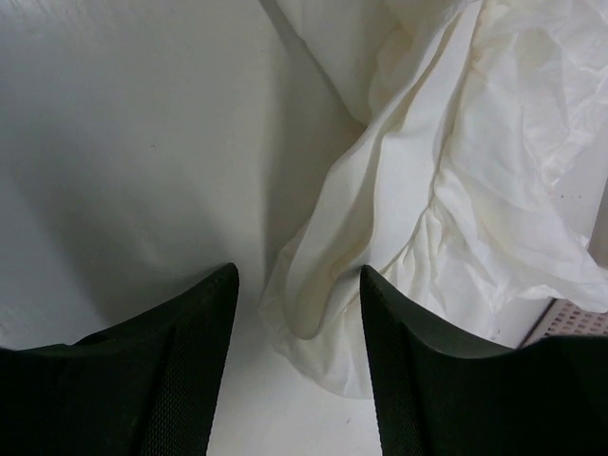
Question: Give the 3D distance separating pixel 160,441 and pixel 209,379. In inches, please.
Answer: roughly 1.3 in

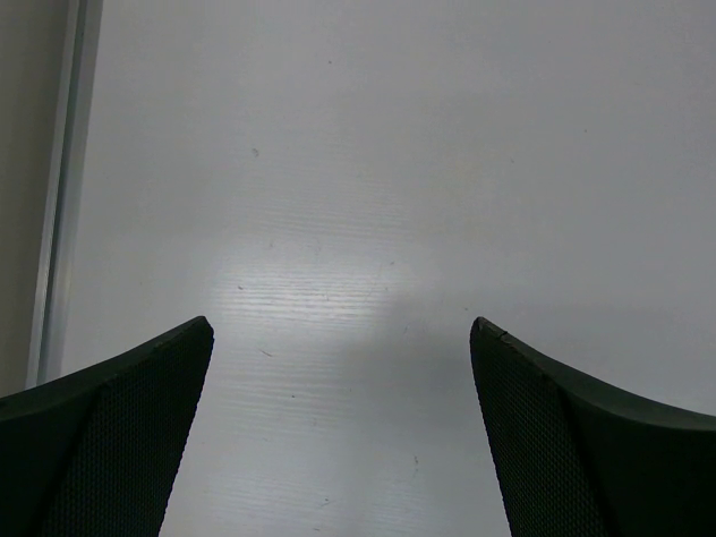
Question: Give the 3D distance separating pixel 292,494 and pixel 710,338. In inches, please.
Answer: roughly 13.7 in

